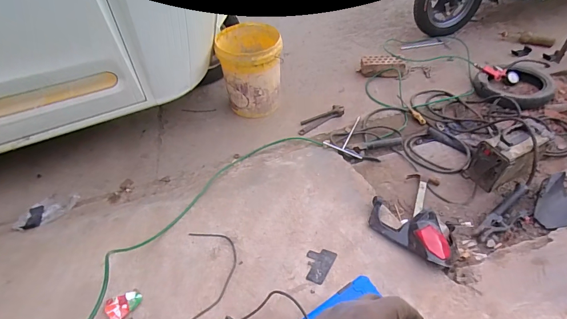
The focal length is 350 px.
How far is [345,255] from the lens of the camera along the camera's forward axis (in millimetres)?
1037

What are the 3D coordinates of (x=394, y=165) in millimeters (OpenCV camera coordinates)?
(465, 25, 1449)

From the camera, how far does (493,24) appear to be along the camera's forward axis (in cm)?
217.5

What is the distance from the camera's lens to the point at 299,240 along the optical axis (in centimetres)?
109.5

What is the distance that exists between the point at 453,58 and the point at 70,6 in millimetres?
1820

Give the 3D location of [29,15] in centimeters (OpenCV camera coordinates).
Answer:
(-75.2, -42.5, 102.4)

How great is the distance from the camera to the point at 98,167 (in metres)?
1.50

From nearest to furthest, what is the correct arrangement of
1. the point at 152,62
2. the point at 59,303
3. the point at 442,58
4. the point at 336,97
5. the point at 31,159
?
1. the point at 59,303
2. the point at 152,62
3. the point at 31,159
4. the point at 336,97
5. the point at 442,58

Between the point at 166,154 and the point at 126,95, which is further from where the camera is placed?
the point at 166,154

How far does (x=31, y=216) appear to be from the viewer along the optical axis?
4.188ft

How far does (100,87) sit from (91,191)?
425 mm

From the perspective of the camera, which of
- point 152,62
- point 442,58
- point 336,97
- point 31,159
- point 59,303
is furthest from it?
point 442,58

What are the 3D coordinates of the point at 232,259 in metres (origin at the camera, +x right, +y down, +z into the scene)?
(-0.156, 0.306, 1.056)

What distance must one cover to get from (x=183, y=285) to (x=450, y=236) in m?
0.87

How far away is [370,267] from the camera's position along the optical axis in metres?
1.00

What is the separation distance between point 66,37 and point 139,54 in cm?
21.8

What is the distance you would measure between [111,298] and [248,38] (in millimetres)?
1190

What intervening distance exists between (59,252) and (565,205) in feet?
5.70

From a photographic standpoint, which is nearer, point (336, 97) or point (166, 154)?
point (166, 154)

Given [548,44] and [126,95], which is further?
[548,44]

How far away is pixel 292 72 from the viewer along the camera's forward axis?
6.455 feet

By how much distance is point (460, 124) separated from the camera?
5.215 feet

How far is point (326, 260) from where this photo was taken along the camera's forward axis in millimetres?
1024
